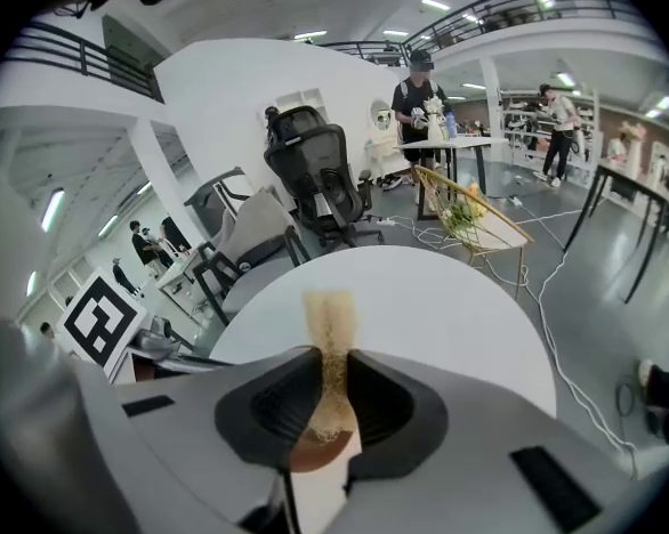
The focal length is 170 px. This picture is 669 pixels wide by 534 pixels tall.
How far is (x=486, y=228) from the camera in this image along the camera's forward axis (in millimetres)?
522

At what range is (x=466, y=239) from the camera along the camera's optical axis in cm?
54.4

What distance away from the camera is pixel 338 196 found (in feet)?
3.632

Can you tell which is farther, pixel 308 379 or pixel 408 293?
pixel 408 293

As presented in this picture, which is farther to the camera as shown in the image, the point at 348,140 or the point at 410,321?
the point at 348,140

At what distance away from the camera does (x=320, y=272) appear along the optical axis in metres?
0.341

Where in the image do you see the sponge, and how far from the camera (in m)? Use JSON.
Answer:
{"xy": [328, 318], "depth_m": 0.101}

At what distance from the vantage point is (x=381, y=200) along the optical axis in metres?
2.374

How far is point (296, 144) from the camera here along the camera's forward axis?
83.3 cm

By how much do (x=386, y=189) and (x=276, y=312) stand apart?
9.500 ft

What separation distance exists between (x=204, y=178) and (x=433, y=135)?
3154mm

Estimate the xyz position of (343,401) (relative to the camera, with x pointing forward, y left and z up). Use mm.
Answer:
(103, -6, -94)

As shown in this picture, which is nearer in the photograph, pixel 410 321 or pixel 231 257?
pixel 410 321

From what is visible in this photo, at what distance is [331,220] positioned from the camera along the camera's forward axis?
1168 mm

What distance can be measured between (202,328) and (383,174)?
365.2cm

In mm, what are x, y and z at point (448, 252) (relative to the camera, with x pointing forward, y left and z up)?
(1171, -871, 109)

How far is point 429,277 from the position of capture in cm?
24.5

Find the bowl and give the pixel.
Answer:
(314,447)

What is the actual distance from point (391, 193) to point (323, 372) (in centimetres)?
280.3
